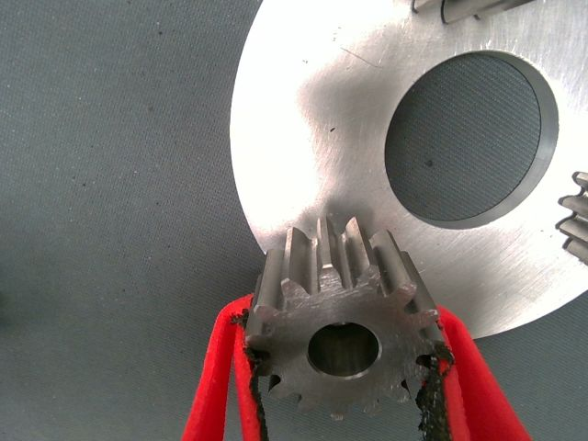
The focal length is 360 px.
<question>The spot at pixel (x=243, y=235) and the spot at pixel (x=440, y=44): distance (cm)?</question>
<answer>about 8.0 cm</answer>
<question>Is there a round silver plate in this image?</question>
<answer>yes</answer>
